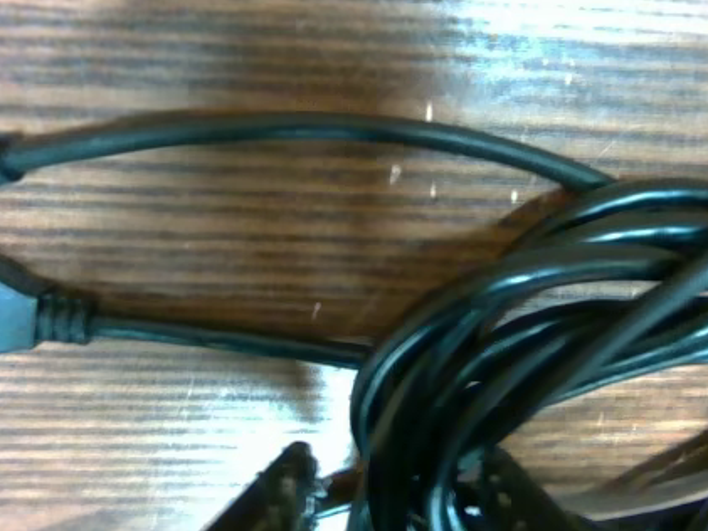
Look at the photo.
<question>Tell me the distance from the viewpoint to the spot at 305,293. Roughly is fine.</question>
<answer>97 millimeters.</answer>
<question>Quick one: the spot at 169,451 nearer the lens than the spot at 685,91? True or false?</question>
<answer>False.</answer>
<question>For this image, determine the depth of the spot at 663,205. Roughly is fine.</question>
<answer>84 millimeters.</answer>
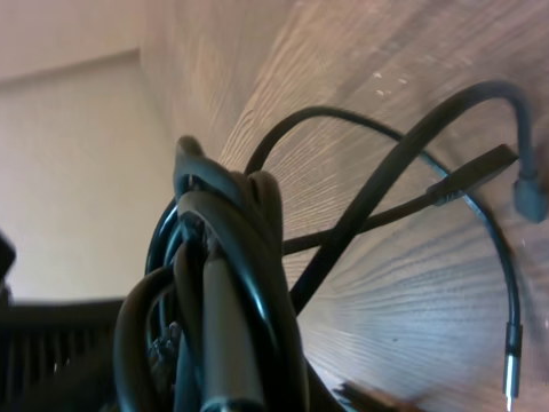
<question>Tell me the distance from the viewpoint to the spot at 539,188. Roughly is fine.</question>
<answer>178 millimeters.</answer>
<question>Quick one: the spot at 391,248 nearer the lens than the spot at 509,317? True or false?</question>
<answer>False.</answer>
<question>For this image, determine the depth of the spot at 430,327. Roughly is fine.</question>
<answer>286 millimeters.</answer>
